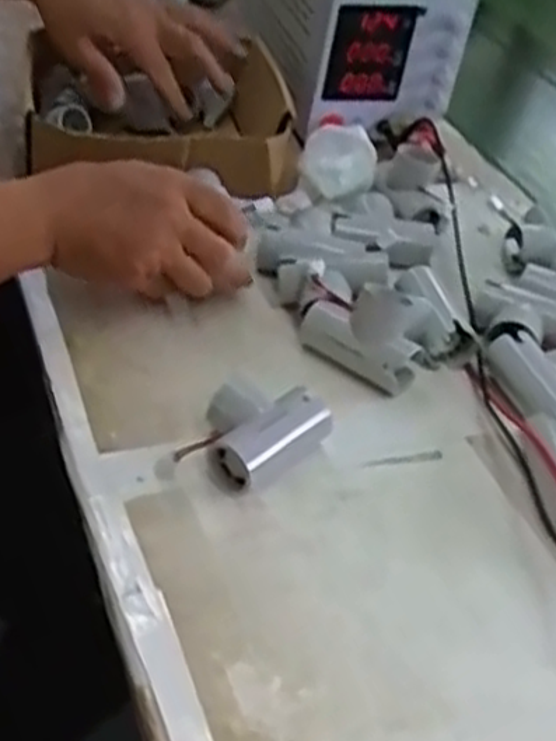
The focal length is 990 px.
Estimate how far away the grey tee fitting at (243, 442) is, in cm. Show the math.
Endpoints: (176, 451), (313, 450)
Real span ≈ 7.9 cm
Apparent span = sqrt((313 - 176)^2 + (451 - 450)^2) = 137 px
Depth = focal length * real span / apparent span = 990 * 7.9 / 137 = 57.1 cm
